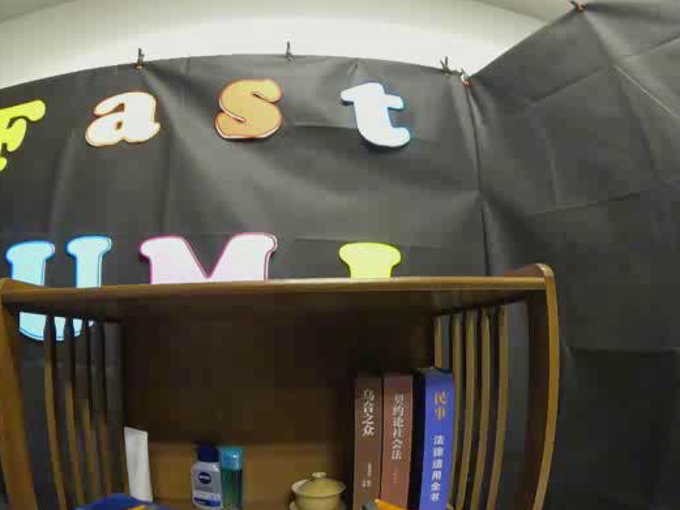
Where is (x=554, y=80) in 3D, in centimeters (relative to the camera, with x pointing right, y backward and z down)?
(71.4, -115.2, -68.3)

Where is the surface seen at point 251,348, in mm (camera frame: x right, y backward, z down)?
(-144, -671, 175)

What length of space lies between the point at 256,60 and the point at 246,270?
3.052ft

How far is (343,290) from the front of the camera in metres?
0.371

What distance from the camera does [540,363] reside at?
380 millimetres

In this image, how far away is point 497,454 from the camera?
0.424 metres

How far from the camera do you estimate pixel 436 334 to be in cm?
68.5

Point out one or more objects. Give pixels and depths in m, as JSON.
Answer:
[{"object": "small lidded clay pot", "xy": [320, 493], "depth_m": 0.522}, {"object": "top shelf board", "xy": [265, 295], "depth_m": 0.384}]

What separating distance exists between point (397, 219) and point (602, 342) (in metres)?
0.665

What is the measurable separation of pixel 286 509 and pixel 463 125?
142.5 centimetres

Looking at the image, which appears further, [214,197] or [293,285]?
[214,197]

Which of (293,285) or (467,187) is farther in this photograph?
(467,187)

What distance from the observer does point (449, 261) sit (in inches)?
47.30

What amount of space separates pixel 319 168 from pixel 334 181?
6.5cm

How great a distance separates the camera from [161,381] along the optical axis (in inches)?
25.08

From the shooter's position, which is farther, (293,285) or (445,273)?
(445,273)

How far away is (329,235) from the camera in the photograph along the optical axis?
3.785 ft

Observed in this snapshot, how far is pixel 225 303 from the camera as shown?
41.7cm
